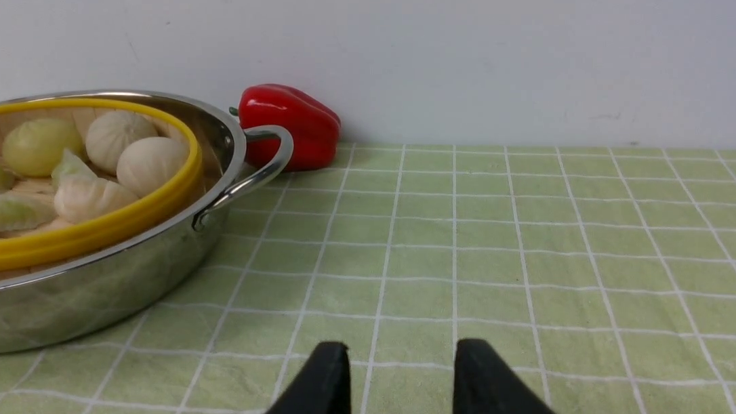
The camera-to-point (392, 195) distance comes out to 17.6 inches.
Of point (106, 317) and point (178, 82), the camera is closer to point (106, 317).
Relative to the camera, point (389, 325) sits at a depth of 12.8 inches.
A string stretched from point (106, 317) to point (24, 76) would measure 13.0 inches.
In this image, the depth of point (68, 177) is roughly 14.1 inches.
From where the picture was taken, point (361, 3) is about 18.6 inches away.
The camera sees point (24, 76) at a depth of 21.4 inches.
